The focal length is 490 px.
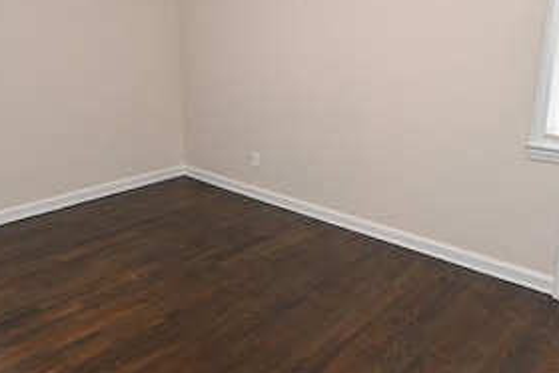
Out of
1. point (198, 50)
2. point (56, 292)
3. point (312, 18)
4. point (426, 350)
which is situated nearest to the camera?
point (426, 350)

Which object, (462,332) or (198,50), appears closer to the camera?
(462,332)

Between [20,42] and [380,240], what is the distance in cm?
290

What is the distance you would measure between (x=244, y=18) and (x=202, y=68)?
0.70m

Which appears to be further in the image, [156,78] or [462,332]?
[156,78]

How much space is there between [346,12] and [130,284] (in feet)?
7.09

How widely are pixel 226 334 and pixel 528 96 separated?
1.96 meters

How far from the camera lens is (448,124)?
2.87 meters

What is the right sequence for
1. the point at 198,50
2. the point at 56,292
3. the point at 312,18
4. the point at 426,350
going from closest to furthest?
1. the point at 426,350
2. the point at 56,292
3. the point at 312,18
4. the point at 198,50

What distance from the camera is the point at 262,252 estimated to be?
3206 millimetres

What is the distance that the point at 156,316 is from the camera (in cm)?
253

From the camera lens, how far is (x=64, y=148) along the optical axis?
3.85 meters

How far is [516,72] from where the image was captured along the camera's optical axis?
2.55 m

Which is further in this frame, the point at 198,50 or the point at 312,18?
the point at 198,50

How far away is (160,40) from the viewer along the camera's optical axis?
4.23 m

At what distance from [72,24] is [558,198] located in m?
3.47

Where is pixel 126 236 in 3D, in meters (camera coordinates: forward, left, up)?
(3.43, 1.07, -0.33)

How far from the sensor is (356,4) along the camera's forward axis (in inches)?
121

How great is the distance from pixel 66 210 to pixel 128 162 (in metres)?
0.69

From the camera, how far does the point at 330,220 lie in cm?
366

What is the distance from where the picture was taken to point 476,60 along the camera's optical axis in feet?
8.74

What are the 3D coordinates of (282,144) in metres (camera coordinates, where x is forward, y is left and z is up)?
(3.84, -0.02, 0.35)

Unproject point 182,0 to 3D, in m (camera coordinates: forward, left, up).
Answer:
(4.19, 0.86, 1.67)
